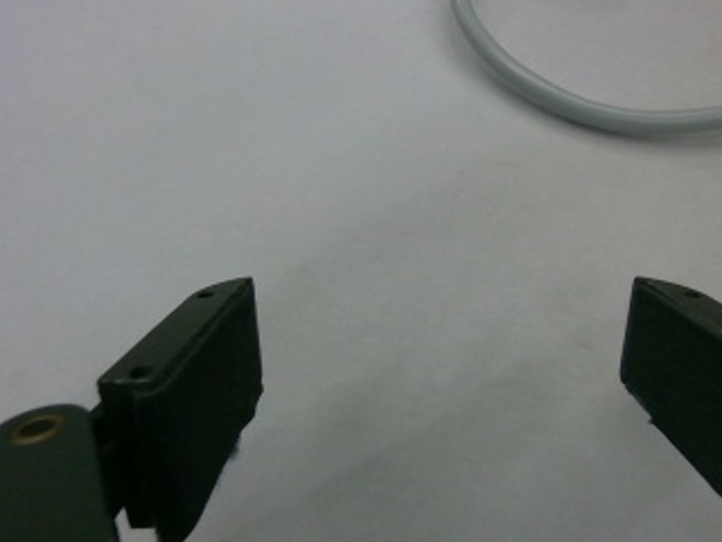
**Question:** How far are the spot at pixel column 395, row 416 and the spot at pixel column 289, row 299 from each other? Measure in cm.
**Answer:** 4.7

**Question:** Camera-to-spot at pixel column 346, row 46 range? Measure in cm.
**Answer:** 19.8

**Question:** Work out whether the spot at pixel column 395, row 416 or the spot at pixel column 289, row 299 is the more distant one.
**Answer:** spot at pixel column 289, row 299

**Question:** Which has the larger distance to the camera, the spot at pixel column 526, row 57 or the spot at pixel column 404, row 380?
**Answer:** spot at pixel column 526, row 57

**Question:** Looking at this photo, what's the depth of the spot at pixel column 305, row 256? Measure in cm.
**Answer:** 15.3

